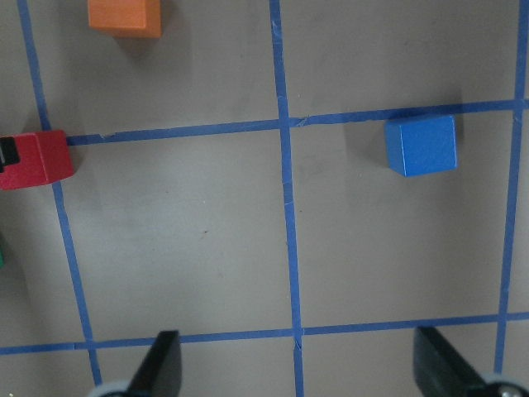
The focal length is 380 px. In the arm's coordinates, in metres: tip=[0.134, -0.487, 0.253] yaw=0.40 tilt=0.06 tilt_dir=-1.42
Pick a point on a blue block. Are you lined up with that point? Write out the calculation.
Blue block: pixel (419, 142)
Spot straight below the gripper: (281, 213)
Gap right in the picture ≈ 0.124 m
Gap up in the picture ≈ 0.073 m
Picture right, in the arm's axes = (cos(yaw), sin(yaw)) = (cos(0.40), sin(0.40)) = (0.921, 0.389)
Picture up, in the arm's axes = (-sin(yaw), cos(yaw)) = (-0.389, 0.921)
Move = gap right × picture right + gap up × picture up = 0.124 × (0.921, 0.389) + 0.073 × (-0.389, 0.921) = (0.086, 0.115) m
New position = tip + move = (0.134, -0.487) + (0.086, 0.115) = (0.220, -0.372) m
Length of the move = √(0.086² + 0.115²) = 0.144 m
Lined up (within 0.02 m)? 0.144 ≥ 0.02, so no
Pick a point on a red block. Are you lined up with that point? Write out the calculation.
Red block: pixel (45, 165)
Spot straight below the gripper: (281, 213)
Gap right in the picture ≈ -0.217 m
Gap up in the picture ≈ 0.061 m
Picture right, in the arm's axes = (cos(yaw), sin(yaw)) = (cos(0.40), sin(0.40)) = (0.921, 0.389)
Picture up, in the arm's axes = (-sin(yaw), cos(yaw)) = (-0.389, 0.921)
Move = gap right × picture right + gap up × picture up = -0.217 × (0.921, 0.389) + 0.061 × (-0.389, 0.921) = (-0.224, -0.028) m
New position = tip + move = (0.134, -0.487) + (-0.224, -0.028) = (-0.090, -0.515) m
Length of the move = √((-0.224)² + (-0.028)²) = 0.226 m
Lined up (within 0.02 m)? 0.226 ≥ 0.02, so no
